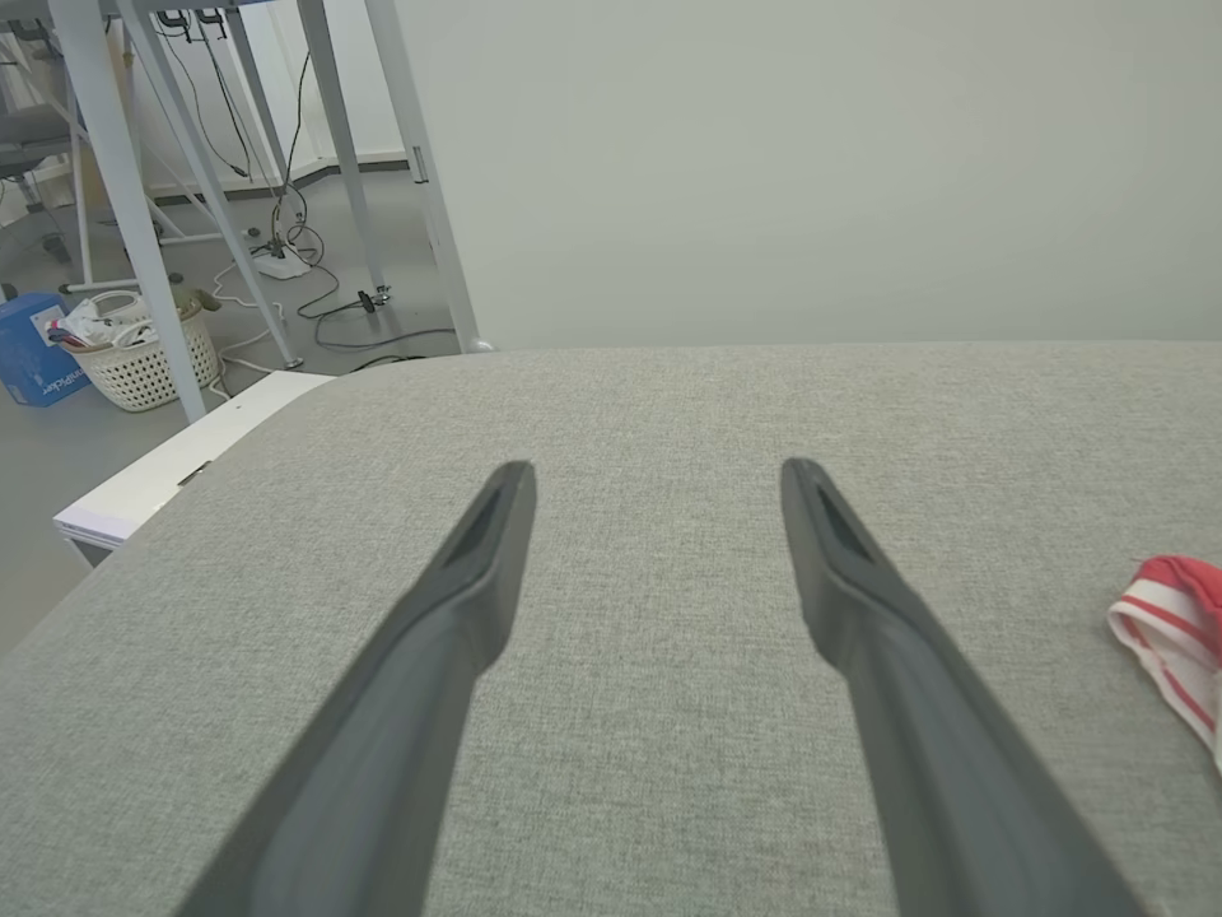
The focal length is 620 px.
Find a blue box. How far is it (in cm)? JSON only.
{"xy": [36, 367], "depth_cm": 128.6}
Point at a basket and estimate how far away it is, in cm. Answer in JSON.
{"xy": [126, 371], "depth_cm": 118.4}
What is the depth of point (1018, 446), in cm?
28.5
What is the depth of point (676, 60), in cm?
52.2
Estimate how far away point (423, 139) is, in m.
0.609
